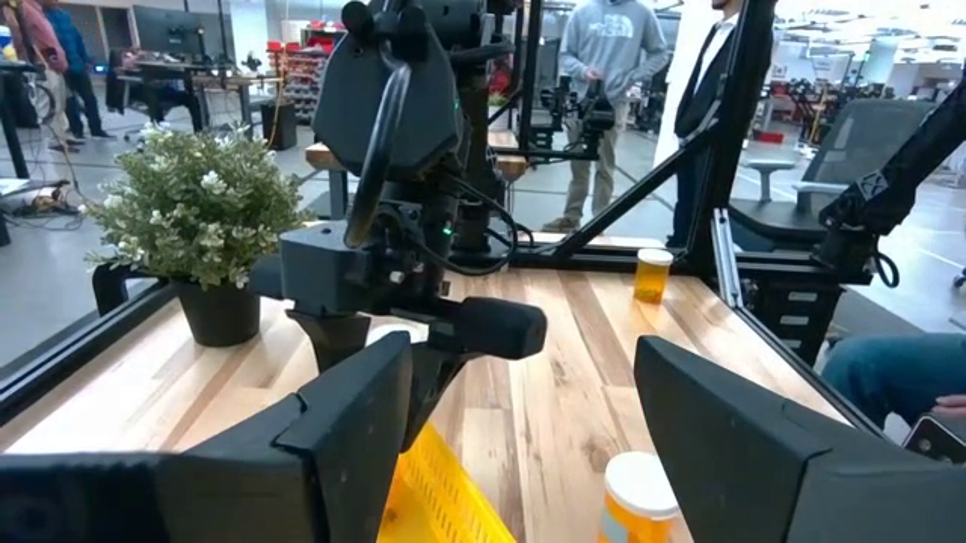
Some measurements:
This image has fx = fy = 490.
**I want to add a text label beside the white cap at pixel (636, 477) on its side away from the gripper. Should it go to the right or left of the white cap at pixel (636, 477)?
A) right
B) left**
A) right

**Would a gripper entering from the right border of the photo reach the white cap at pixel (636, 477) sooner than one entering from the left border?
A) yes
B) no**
A) yes

